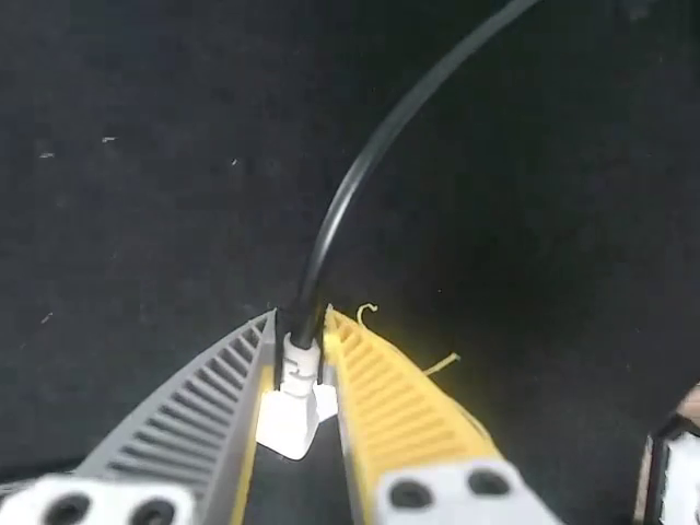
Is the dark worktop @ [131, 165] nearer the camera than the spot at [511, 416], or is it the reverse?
Going with the dark worktop @ [131, 165].
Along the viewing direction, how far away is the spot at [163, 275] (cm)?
19.8 cm.
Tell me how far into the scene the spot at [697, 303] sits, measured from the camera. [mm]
199 mm, roughly.
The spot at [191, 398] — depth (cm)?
Maybe 9.3 cm.
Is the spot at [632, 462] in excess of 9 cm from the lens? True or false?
true
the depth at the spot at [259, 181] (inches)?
The camera is 7.4 in from the spot at [259, 181].
